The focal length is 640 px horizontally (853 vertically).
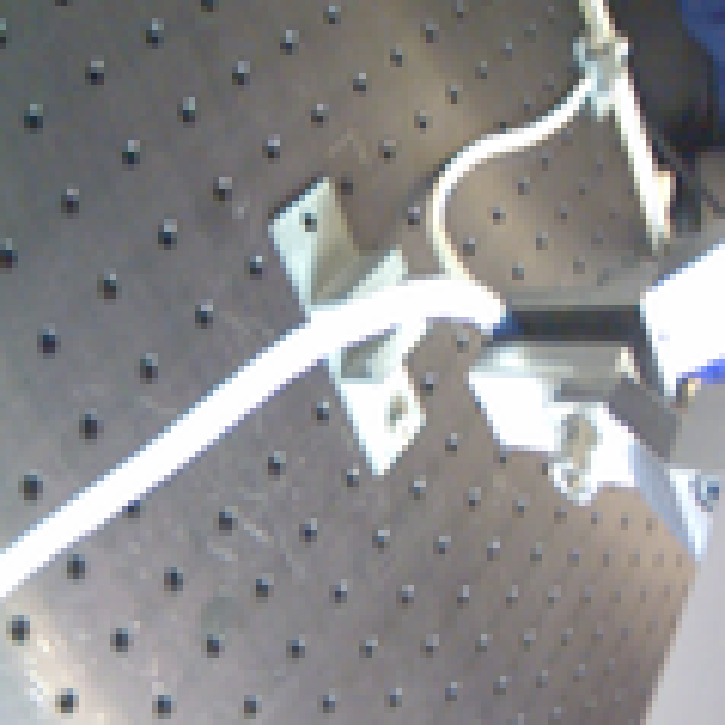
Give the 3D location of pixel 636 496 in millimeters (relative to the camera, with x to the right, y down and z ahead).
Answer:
(176, 65, 383)

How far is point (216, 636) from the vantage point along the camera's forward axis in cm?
22.1

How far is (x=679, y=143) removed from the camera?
725 millimetres

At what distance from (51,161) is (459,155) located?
182mm

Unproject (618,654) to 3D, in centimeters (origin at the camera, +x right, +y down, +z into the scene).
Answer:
(16.4, 14.1, 37.3)

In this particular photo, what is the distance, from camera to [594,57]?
0.358 m

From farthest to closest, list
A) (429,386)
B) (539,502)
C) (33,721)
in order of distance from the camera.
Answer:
(539,502) > (429,386) > (33,721)

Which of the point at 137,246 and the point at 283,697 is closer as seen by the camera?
the point at 137,246

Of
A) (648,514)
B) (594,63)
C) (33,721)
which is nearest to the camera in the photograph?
(33,721)

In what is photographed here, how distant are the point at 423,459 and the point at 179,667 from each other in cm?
12.4

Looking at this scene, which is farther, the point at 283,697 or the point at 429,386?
the point at 429,386

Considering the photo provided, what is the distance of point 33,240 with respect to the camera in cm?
18.6

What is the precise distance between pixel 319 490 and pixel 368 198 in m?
0.092

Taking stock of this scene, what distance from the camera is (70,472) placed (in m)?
0.192

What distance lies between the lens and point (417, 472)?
0.905 ft

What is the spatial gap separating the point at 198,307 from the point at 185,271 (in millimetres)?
11

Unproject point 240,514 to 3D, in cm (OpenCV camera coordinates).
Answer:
(-4.4, 4.1, 22.7)

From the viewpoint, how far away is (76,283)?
19.4 cm

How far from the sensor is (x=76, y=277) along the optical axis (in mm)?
194

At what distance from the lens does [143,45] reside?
0.207 metres

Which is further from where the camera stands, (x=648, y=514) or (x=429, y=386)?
(x=648, y=514)

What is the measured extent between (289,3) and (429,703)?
23.8 cm

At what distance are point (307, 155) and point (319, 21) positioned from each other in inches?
1.78
